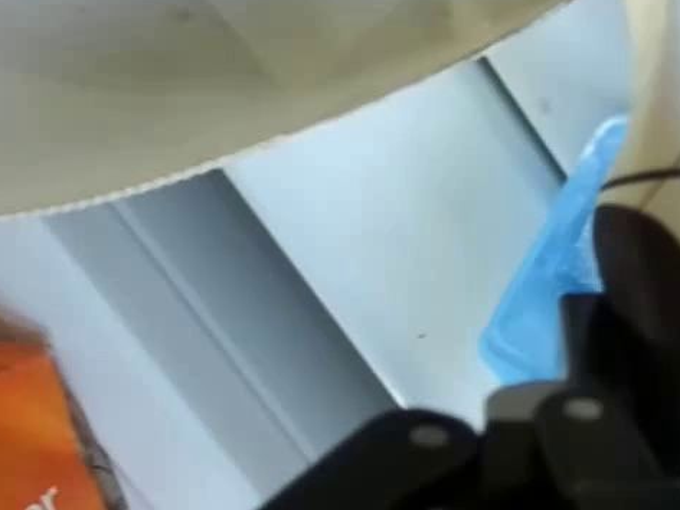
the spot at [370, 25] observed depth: 11 in
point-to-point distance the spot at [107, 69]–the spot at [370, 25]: 3 in
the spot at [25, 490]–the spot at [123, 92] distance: 5 in
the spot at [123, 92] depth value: 12 in
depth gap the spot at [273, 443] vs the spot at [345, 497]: 11 in
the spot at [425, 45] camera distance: 11 in
